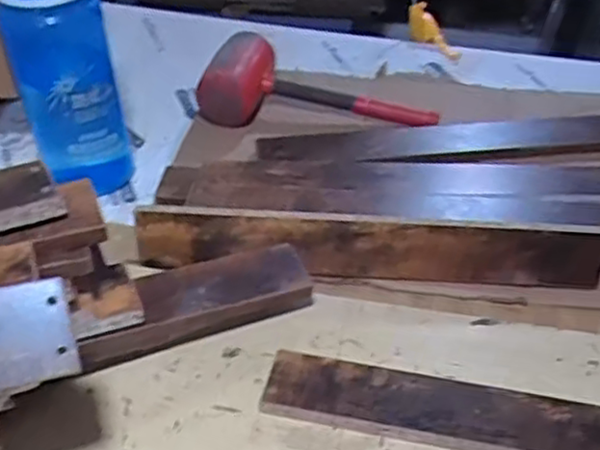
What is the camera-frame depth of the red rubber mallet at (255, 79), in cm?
93.0
